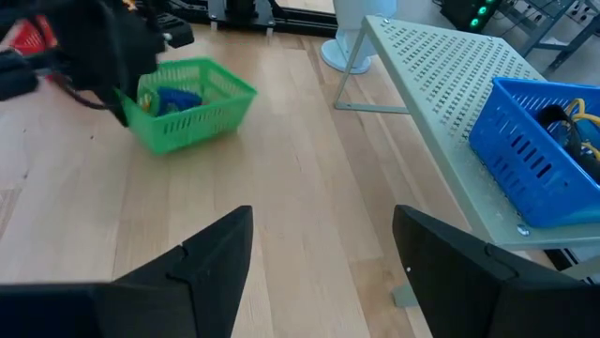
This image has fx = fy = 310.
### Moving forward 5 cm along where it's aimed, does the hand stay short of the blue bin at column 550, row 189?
Yes

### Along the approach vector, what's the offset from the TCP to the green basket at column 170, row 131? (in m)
About 0.228 m

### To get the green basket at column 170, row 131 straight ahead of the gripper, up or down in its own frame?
Down

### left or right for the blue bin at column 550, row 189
Right

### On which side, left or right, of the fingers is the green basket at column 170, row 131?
Left

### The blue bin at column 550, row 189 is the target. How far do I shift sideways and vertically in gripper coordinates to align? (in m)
Right by 0.156 m, then down by 0.028 m

